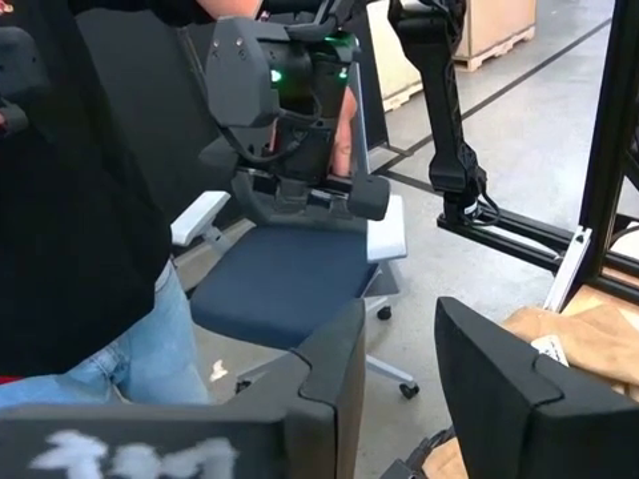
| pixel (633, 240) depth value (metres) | 0.67 |
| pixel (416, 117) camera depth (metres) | 3.39 |
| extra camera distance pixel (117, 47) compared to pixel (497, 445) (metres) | 1.85 |
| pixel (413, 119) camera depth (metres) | 3.38 |
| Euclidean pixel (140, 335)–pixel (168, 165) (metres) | 1.60 |
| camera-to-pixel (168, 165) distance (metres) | 2.25 |
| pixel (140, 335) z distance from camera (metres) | 0.81 |
